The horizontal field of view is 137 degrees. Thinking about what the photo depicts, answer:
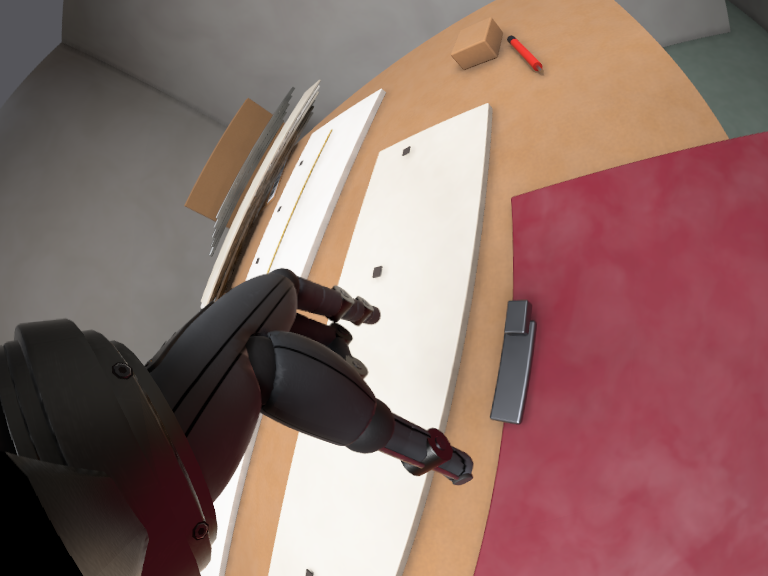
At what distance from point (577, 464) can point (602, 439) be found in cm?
2.7

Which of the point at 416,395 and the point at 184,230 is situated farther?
the point at 184,230

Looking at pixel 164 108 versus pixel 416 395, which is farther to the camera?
pixel 164 108

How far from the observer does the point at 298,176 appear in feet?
2.899

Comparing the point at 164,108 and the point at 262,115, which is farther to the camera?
the point at 164,108

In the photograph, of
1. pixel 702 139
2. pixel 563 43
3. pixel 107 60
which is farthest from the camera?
pixel 107 60

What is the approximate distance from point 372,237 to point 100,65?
244.6 centimetres

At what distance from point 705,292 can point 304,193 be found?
0.803 meters

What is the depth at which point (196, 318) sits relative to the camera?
0.260 ft

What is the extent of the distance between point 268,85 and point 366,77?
1.936 feet

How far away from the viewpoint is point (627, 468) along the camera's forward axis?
15.6cm

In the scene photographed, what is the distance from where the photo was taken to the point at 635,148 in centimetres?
23.1

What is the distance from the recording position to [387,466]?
0.303 m

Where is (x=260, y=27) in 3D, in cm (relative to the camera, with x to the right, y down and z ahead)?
(-62.1, -130.9, 115.5)

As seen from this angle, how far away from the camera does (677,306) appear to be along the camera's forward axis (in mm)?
169

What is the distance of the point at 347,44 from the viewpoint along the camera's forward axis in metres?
1.254

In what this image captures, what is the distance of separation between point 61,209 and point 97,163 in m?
0.347

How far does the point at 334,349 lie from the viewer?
0.142m

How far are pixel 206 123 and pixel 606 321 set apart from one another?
93.44 inches

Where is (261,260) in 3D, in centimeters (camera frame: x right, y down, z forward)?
(-33.5, -7.5, 83.4)

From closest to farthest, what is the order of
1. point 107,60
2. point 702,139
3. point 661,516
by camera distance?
point 661,516 → point 702,139 → point 107,60

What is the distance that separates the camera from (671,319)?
170mm

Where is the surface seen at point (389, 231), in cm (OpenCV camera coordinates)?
(0.8, -8.0, 45.3)
